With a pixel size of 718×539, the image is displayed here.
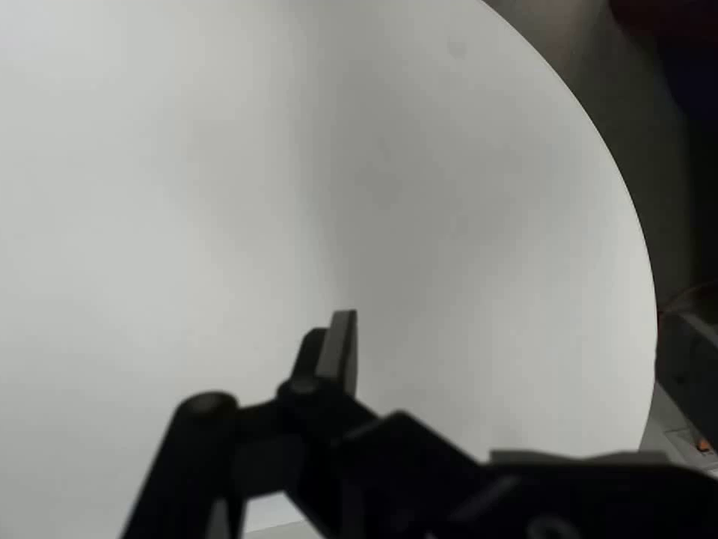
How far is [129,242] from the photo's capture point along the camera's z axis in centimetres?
49.3

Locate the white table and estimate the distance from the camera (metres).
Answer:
[147, 187], 0.474 metres

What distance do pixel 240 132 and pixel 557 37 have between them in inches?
35.31

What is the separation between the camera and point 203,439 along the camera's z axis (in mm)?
100

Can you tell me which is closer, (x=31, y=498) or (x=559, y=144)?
(x=559, y=144)

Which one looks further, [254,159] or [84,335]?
[84,335]

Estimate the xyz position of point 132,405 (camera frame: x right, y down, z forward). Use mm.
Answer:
(-221, 133, 559)

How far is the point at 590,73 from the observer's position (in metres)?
1.124

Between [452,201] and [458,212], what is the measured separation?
0.012 metres

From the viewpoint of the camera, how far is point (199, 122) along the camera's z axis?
454mm

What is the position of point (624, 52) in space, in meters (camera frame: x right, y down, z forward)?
(0.554, -0.454, 1.106)

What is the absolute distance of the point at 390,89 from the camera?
441mm

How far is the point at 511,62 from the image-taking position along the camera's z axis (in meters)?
0.430

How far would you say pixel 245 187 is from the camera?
1.551 feet

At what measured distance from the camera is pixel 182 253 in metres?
0.497

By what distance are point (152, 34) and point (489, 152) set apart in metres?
0.278

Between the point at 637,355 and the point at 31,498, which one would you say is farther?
the point at 31,498

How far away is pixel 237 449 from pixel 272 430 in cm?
1.1
